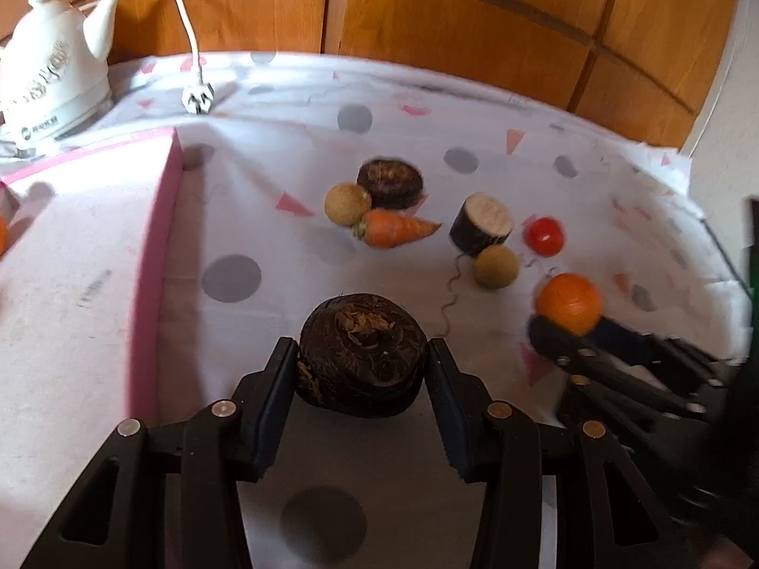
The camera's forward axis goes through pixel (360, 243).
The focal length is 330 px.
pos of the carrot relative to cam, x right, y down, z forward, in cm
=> (1.2, -1.5, 17.8)
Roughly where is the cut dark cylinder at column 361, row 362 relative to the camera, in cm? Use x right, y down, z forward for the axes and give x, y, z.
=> (0.0, 3.2, 9.8)
